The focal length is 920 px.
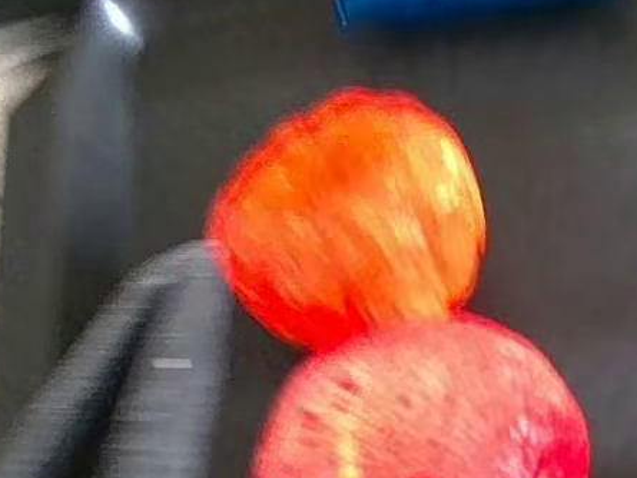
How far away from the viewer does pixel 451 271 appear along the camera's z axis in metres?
0.25

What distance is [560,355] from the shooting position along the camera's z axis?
27.3 cm

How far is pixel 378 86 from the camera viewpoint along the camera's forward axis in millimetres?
339

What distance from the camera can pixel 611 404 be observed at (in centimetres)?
26.2

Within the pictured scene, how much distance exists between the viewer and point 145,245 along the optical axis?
333 millimetres
